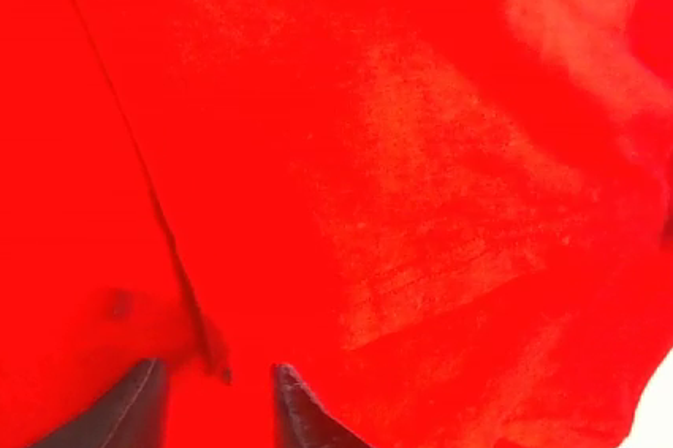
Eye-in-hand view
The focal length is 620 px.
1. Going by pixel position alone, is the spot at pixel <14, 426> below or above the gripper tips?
below
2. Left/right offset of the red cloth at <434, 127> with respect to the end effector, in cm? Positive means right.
+6.2
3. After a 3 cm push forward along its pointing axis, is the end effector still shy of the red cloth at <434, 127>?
yes
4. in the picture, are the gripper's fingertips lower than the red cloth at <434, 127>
yes
